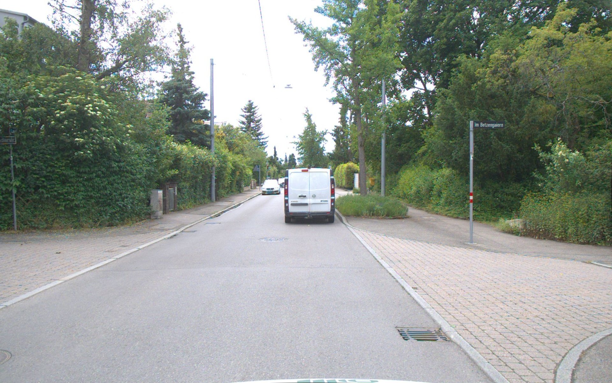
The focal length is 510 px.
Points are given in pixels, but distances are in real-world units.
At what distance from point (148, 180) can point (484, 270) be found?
13.9 m

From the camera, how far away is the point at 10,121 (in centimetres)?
1399

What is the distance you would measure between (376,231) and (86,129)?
9224 millimetres

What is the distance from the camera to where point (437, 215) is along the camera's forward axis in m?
21.4

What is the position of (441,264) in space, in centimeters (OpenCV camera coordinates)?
(261, 145, 1029)

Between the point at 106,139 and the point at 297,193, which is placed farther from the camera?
the point at 297,193

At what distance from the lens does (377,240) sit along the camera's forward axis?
543 inches

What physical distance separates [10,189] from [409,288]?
12.0 metres

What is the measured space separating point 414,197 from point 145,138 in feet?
46.5

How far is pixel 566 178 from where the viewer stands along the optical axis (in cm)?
1585

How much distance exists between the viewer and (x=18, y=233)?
14274 millimetres

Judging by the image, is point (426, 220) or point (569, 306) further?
point (426, 220)

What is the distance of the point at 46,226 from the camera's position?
14906 mm

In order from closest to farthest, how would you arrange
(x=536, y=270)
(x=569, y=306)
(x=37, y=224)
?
(x=569, y=306), (x=536, y=270), (x=37, y=224)

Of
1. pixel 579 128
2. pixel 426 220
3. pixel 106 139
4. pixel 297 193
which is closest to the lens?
pixel 106 139

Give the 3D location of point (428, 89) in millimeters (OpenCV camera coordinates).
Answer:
(8178, -6525, 35843)

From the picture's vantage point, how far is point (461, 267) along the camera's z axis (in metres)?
10.1

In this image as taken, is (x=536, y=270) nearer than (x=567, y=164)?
Yes

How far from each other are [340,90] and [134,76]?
942 cm

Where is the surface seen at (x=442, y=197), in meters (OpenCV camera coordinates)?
(6.14, 0.38, 23.96)

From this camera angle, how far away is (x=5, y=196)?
14375mm

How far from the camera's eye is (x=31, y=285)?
8055 millimetres

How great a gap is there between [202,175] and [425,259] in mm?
21346
